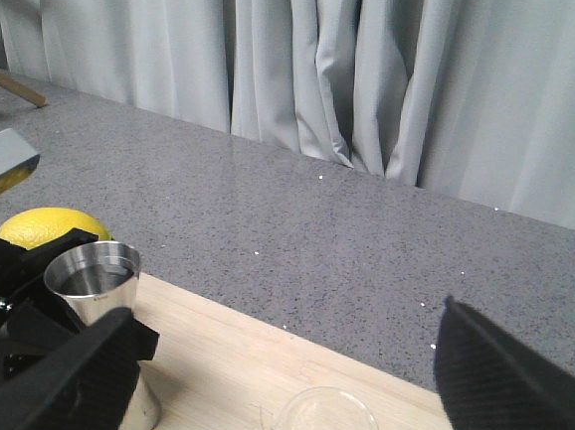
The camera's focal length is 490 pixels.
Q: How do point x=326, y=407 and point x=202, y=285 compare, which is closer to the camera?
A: point x=326, y=407
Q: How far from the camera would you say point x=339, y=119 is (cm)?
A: 62.9 cm
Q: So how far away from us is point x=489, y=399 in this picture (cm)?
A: 8.4 cm
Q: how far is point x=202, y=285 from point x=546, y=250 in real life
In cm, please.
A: 36.0 cm
